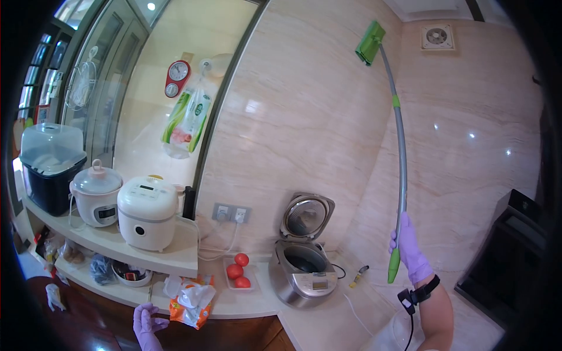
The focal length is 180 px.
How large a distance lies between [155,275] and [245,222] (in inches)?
20.03

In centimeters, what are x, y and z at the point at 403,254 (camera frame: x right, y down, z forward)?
(28.5, 19.0, 31.4)

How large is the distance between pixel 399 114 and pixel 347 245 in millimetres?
946

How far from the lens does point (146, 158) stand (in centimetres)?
124.0

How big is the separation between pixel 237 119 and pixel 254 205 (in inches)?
15.80

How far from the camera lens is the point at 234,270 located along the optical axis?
728mm

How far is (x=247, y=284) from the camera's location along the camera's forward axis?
67.9 centimetres

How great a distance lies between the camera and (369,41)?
0.771 m

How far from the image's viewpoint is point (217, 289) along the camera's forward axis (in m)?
0.628

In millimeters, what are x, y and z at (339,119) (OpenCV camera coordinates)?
(304, -275, 861)

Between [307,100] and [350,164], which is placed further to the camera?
[350,164]

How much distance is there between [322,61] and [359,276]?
1.224 metres

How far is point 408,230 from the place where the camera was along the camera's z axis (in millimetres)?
336

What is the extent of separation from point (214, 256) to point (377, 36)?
5.299ft

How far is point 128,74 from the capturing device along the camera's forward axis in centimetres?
96.2

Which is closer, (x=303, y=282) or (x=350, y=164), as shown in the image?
(x=303, y=282)

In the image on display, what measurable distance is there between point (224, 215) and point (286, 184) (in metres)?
0.329

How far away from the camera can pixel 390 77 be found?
0.592 meters

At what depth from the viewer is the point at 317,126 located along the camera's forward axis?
827mm

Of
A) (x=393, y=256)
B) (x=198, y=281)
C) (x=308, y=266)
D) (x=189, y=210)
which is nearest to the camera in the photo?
(x=393, y=256)

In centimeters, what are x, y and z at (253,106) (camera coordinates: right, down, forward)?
(-10.9, -27.0, 69.2)

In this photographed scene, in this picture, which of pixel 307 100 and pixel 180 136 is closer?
pixel 180 136

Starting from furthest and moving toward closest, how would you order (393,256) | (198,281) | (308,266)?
1. (308,266)
2. (198,281)
3. (393,256)
